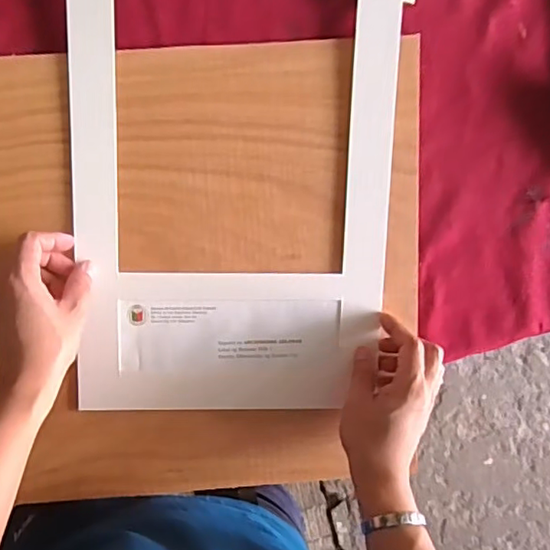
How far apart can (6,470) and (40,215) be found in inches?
8.80

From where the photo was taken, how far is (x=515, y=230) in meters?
0.581

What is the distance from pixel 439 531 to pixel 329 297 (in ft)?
3.771

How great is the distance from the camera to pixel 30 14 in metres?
0.478

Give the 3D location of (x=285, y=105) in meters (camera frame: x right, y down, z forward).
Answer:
(0.005, -0.144, 0.527)

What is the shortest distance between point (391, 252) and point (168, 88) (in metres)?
0.245

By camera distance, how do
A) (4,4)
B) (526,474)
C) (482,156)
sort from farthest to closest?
(526,474), (482,156), (4,4)

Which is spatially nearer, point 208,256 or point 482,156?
point 208,256

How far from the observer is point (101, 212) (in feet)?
1.635

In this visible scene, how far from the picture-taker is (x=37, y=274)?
0.435m

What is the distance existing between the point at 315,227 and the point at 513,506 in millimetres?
1261

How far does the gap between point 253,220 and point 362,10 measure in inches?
7.66

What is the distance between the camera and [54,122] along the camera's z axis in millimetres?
486

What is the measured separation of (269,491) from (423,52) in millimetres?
494

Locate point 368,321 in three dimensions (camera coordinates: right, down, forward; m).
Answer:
(0.084, 0.045, 0.546)

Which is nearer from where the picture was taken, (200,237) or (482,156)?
(200,237)

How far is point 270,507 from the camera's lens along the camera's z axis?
25.50 inches

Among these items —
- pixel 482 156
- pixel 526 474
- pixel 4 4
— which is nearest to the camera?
pixel 4 4

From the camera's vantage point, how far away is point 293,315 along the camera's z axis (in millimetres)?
536

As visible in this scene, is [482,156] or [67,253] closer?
[67,253]

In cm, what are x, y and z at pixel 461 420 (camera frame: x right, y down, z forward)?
(44.4, 36.0, 143.6)

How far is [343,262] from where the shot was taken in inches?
21.27

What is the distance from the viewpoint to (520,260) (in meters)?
0.580
